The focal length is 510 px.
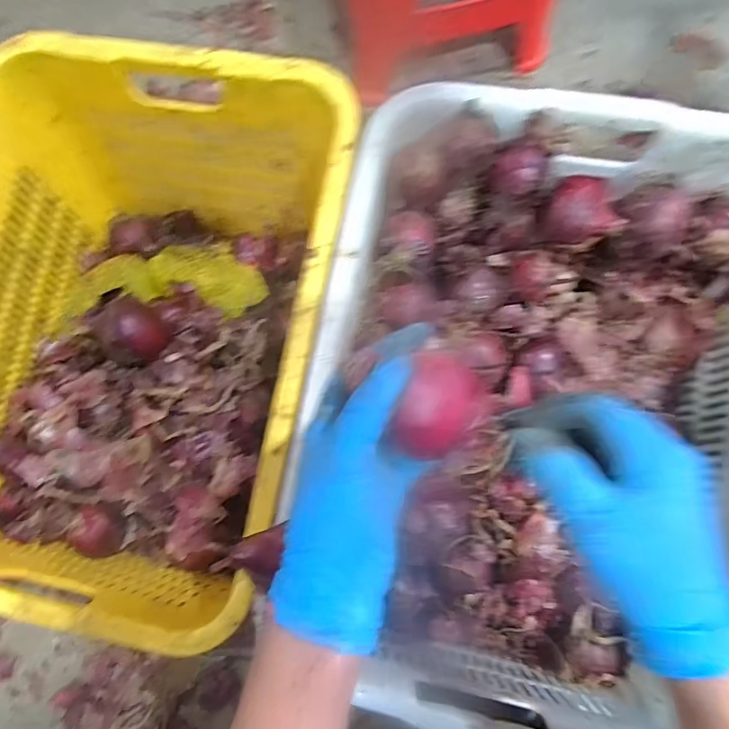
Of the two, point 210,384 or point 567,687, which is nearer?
point 567,687

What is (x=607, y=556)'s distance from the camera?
247 mm

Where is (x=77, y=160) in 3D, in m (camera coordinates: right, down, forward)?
(-0.402, -0.273, 0.732)

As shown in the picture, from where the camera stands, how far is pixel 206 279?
72.7cm

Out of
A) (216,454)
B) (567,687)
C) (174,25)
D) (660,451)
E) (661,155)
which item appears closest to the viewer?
(660,451)

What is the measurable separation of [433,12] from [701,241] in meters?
0.500

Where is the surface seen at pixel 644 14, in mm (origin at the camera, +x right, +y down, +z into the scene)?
(441, -544, 1010)

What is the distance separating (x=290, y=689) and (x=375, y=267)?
0.477m

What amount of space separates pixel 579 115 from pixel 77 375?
627 mm

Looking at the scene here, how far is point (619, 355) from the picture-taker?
65.0 cm

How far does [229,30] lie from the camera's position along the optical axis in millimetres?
1012

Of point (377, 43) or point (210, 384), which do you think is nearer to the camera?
point (210, 384)

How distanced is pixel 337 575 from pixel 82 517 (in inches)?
18.63

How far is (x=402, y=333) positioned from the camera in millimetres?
322

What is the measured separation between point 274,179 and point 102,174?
258mm

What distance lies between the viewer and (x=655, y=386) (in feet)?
2.082

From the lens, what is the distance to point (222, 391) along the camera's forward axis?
0.691 m

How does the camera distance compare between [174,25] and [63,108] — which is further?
[174,25]

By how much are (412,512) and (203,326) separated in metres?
0.382

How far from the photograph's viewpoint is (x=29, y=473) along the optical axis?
58.6 centimetres

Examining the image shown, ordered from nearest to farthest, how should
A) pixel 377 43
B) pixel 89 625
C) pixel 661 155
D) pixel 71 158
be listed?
pixel 89 625
pixel 661 155
pixel 71 158
pixel 377 43

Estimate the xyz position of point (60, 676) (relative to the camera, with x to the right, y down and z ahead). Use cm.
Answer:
(-46.9, 48.2, 67.2)

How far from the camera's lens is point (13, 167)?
649mm
